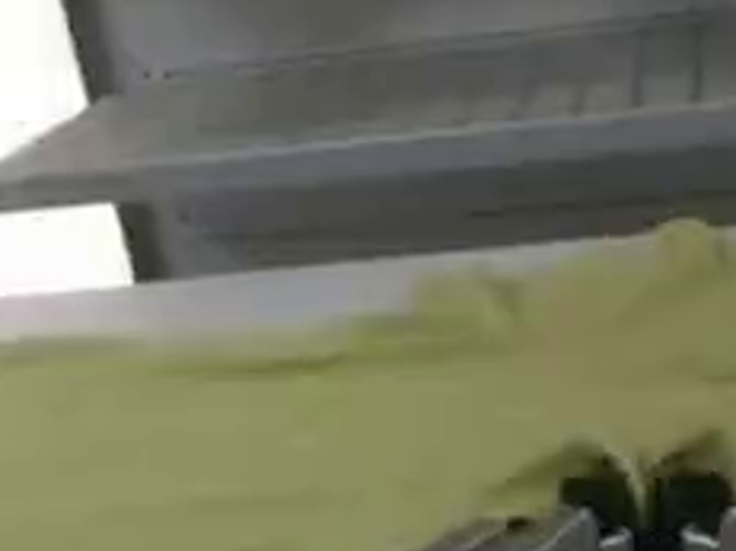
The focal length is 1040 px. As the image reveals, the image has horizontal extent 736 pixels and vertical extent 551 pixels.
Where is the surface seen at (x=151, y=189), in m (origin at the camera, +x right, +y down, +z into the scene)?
(-0.204, -0.085, 1.097)

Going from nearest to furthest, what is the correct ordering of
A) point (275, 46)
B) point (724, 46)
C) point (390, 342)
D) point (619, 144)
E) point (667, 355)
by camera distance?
point (667, 355) → point (390, 342) → point (619, 144) → point (724, 46) → point (275, 46)

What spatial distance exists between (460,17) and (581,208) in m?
0.286

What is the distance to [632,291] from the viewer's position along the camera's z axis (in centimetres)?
43.8

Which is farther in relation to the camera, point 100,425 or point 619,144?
point 619,144

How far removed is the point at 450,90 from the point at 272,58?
0.346m

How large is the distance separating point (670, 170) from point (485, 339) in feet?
3.041

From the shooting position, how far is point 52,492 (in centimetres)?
39.8

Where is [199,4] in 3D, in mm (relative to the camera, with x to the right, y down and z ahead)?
(-205, -345, 1406)

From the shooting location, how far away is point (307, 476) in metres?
0.367

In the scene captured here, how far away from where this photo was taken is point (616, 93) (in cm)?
101.0

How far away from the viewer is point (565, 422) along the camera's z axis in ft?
1.176

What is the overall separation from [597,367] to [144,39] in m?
1.170

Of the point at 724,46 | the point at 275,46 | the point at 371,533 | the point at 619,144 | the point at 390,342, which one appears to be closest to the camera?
the point at 371,533

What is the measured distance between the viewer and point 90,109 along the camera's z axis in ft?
4.539

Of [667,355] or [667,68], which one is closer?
[667,355]

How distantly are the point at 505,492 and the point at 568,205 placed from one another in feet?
3.407

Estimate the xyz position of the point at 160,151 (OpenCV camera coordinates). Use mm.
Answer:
(-201, -126, 1133)

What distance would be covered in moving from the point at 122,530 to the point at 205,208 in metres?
1.134

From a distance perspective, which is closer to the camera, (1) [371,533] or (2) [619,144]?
(1) [371,533]

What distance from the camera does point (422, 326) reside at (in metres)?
0.450

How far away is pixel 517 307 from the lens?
452mm

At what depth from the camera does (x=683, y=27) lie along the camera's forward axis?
1197 mm
